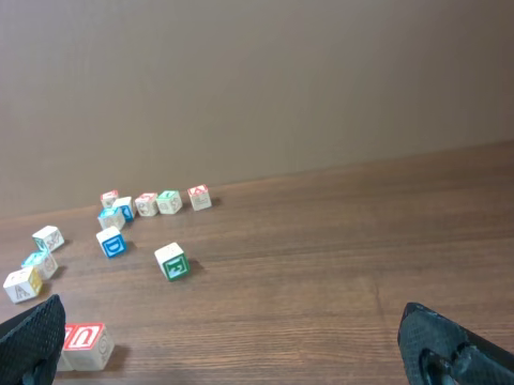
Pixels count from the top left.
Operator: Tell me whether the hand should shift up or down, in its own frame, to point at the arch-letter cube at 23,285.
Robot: down
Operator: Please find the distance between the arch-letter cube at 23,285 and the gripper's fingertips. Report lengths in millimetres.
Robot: about 442 mm
